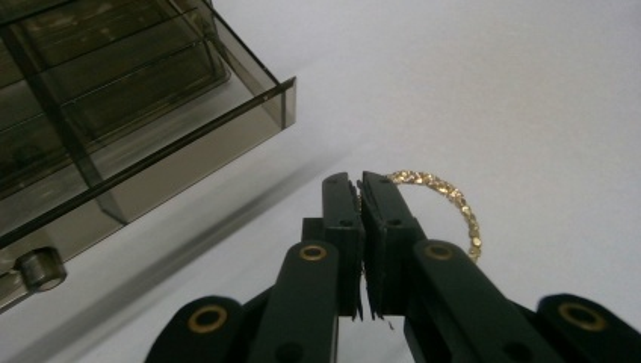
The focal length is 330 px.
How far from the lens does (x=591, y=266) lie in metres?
0.157

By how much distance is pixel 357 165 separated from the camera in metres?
0.175

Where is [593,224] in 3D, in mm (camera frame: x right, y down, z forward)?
(141, 23, 167)

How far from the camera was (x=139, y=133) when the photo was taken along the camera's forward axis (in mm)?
177

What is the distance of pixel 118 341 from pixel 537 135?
0.777 feet

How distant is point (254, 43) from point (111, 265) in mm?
153

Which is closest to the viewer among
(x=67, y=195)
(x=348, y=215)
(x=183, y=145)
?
(x=348, y=215)

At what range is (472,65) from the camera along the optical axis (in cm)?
21.4

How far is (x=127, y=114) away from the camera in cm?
17.2

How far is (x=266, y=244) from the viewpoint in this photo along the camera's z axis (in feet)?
0.505

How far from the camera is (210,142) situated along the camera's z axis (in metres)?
0.115

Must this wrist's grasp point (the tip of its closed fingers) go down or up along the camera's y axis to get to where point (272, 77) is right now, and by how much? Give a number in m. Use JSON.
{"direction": "up", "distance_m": 0.044}

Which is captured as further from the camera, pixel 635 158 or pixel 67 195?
pixel 635 158

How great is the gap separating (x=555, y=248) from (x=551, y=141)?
2.62 inches

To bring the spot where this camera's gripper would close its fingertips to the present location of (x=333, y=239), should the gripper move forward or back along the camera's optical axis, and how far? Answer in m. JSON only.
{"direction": "back", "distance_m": 0.035}

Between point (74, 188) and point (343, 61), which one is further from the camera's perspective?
point (343, 61)

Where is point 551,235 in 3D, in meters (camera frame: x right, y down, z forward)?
(0.117, 0.027, 0.163)

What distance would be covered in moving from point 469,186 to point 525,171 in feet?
0.117

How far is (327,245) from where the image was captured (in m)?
0.073

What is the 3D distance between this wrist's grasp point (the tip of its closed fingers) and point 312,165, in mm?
65

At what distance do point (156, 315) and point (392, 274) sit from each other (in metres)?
0.111

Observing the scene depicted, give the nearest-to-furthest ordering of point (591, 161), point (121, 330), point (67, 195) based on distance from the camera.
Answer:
point (121, 330) < point (67, 195) < point (591, 161)

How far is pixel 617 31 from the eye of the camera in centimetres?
23.9

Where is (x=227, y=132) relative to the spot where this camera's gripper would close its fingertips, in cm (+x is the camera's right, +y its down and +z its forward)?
(-4.3, -2.4, 0.3)

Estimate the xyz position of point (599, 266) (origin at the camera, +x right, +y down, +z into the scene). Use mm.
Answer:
(136, 42, 157)

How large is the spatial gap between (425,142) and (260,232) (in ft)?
0.337

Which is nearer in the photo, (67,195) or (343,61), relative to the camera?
(67,195)
